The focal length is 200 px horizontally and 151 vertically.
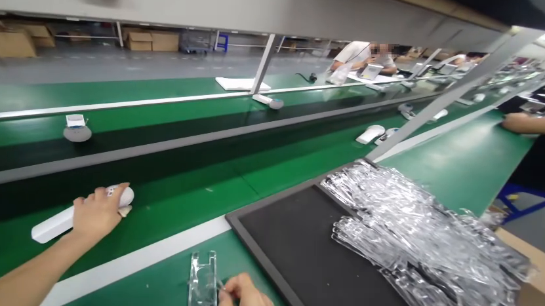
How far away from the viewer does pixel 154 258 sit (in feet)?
1.121

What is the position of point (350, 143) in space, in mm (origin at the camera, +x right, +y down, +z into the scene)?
(307, -54, 937)

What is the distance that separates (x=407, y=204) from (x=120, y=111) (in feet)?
3.082

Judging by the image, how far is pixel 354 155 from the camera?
2.829ft

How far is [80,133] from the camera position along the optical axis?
476 millimetres

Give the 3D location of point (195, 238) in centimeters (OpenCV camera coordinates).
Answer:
(-15.0, 22.0, 38.8)

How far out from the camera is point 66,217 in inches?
12.01

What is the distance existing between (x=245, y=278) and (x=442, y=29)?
0.511m

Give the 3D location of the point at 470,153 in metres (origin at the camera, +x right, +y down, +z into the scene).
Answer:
(0.881, -0.007, 1.177)

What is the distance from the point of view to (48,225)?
0.293 meters

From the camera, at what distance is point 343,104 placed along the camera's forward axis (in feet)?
7.932

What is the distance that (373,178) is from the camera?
660 millimetres

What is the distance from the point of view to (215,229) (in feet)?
1.377

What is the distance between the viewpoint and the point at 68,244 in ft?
0.774
